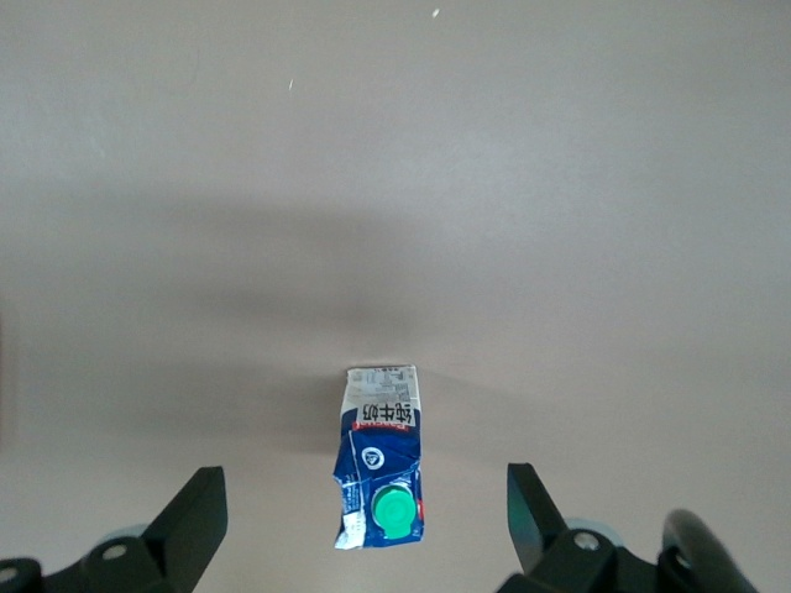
Image up/down needed from the tool axis for the green cap: down
the green cap ahead of fingertips along the tool axis: 17 cm
the green cap lateral offset from the jaws: right by 1 cm
